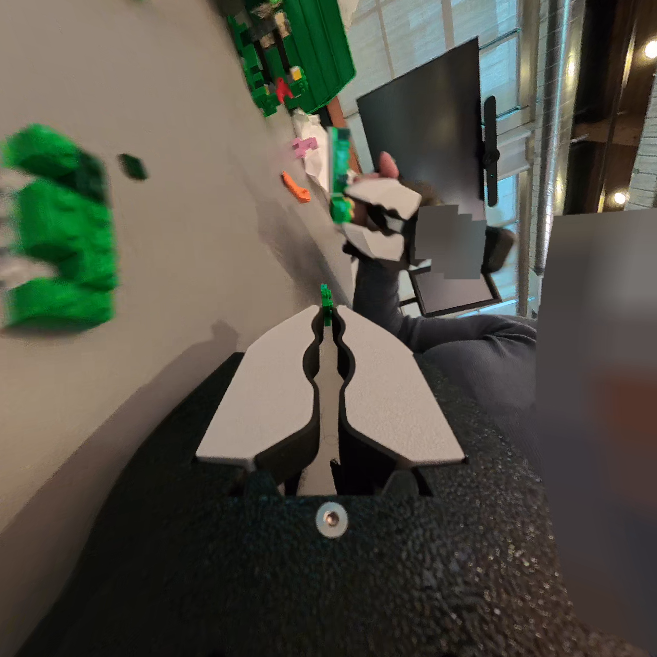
So which is further, the assembly near 339,178 or the thin green plate near 325,297?
assembly
Which one is farther, camera-wise: the spot at 31,283 or the green tray near 312,46?
green tray near 312,46
Find the distance between the spot at 281,562 and the camera. Report lengths in metres. Number only.
0.044
